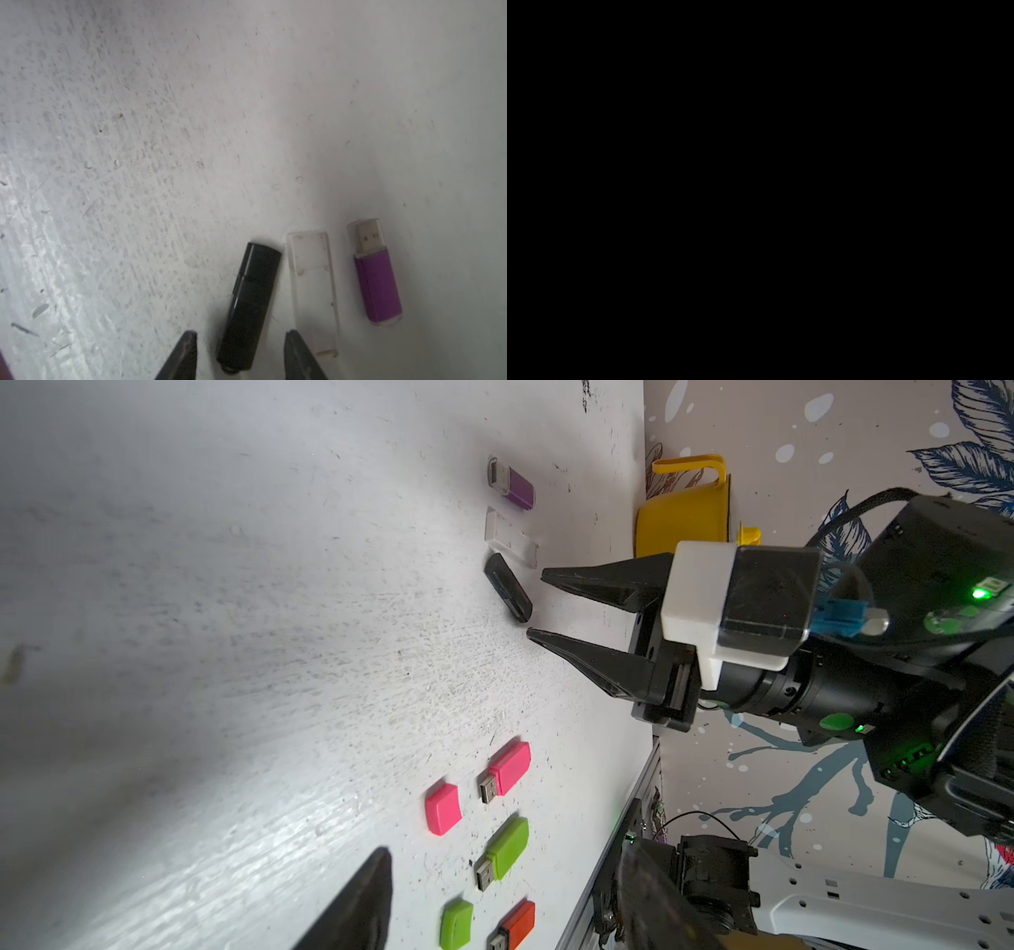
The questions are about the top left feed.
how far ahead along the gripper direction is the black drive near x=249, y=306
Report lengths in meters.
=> 0.015
